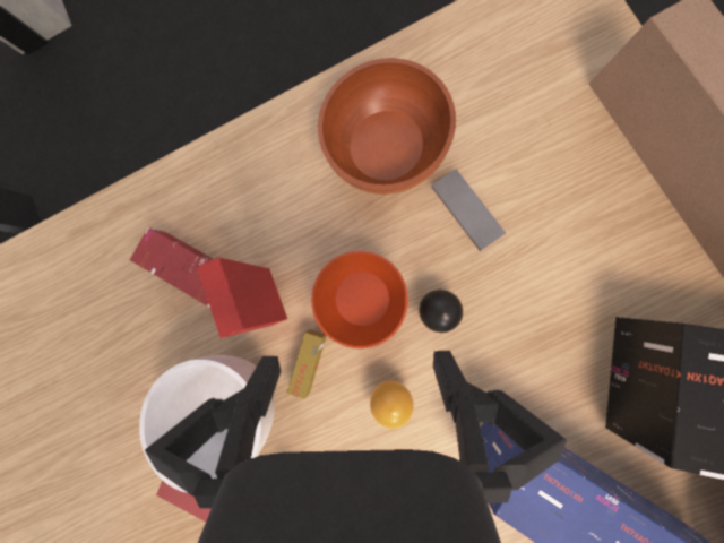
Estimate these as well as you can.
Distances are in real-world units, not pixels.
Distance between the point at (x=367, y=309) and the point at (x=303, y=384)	9.2 cm
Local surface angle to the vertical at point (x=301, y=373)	90 degrees
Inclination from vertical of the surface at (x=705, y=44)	90 degrees
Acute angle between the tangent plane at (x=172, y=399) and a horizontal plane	80 degrees
